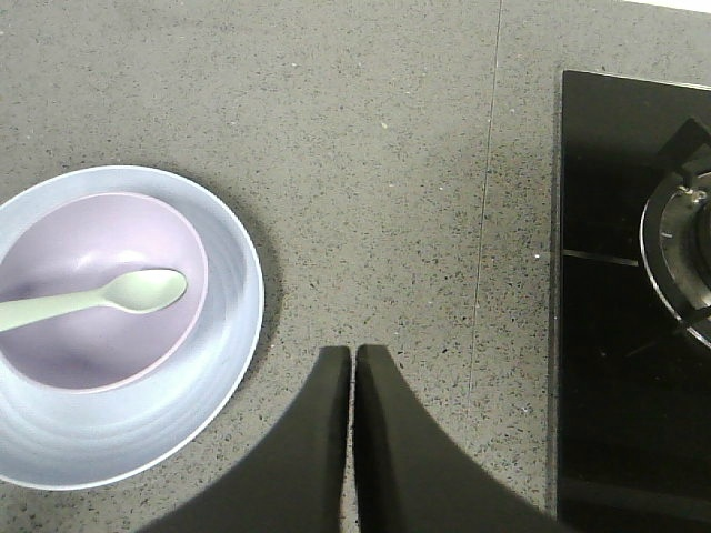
Operator: Let me check the distance from point (x=26, y=253) to the burner located at (x=683, y=250). [mm]
Robot: 466 millimetres
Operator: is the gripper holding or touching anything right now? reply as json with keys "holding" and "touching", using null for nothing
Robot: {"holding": null, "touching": null}
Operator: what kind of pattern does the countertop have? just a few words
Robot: fine dark speckles on grey
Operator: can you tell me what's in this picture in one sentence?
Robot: a dark gripper points over a speckled grey counter, with a pale green spoon in a light purple bowl nested in a light blue one on the left and part of a black stove on the right.
